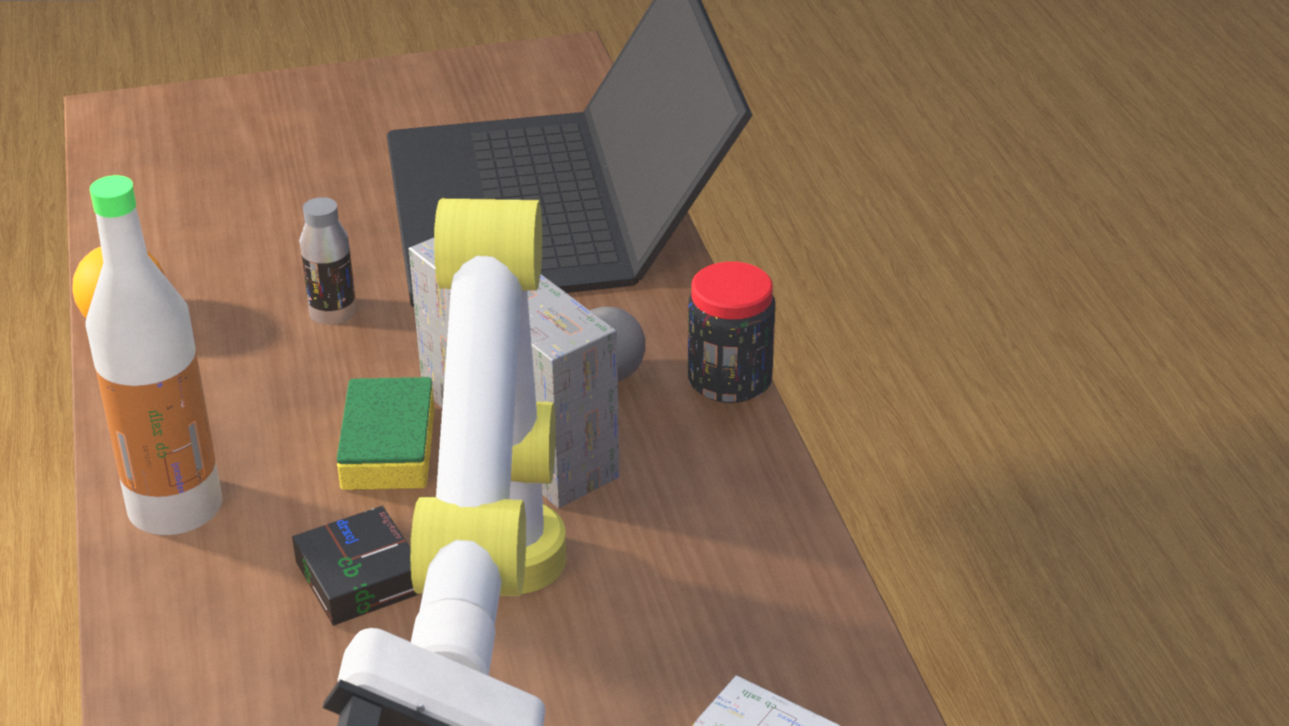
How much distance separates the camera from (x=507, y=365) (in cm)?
125.4

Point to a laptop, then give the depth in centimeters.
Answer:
(592, 157), 198.3 centimeters

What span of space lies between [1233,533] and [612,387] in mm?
1610

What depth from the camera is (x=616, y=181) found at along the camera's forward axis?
1920mm

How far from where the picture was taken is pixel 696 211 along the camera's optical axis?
3570 mm

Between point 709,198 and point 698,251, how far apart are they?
1.754m

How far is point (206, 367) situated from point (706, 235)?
1867 mm

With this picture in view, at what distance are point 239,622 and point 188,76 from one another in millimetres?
2724

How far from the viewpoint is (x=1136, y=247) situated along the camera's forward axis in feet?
11.371

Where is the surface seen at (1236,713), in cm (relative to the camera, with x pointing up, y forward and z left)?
(-46.4, 257.5, -78.5)

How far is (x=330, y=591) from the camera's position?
4.762 feet

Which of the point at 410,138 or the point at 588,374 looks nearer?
the point at 588,374

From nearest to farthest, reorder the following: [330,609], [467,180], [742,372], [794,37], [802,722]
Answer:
[802,722] < [330,609] < [742,372] < [467,180] < [794,37]

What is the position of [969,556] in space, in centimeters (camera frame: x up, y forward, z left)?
(-28.0, 282.3, -47.3)

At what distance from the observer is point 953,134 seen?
378.8cm

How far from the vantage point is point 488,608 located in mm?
1163

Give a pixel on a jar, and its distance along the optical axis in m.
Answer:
(731, 332), 1.623 m

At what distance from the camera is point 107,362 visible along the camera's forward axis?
57.01 inches

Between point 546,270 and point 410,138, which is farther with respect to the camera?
point 410,138
